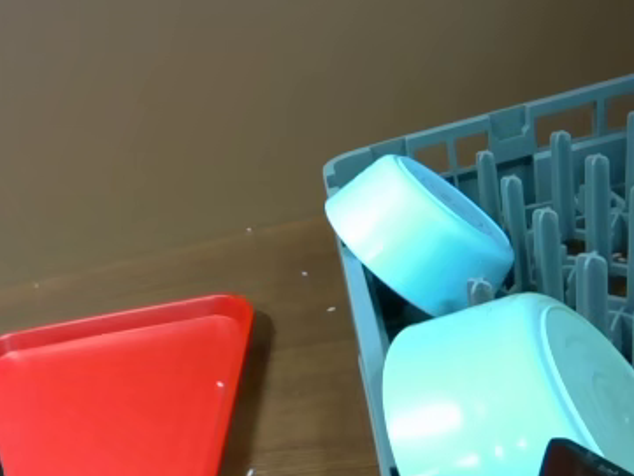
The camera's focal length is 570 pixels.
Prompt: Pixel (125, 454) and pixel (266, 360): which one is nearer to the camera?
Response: pixel (125, 454)

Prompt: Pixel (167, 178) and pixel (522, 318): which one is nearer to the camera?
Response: pixel (522, 318)

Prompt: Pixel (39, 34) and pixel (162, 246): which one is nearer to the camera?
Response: pixel (39, 34)

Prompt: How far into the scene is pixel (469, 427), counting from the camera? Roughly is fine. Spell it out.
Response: one hundred sixty-four millimetres

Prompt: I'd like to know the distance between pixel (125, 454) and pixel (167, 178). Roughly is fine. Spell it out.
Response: three hundred twenty-nine millimetres

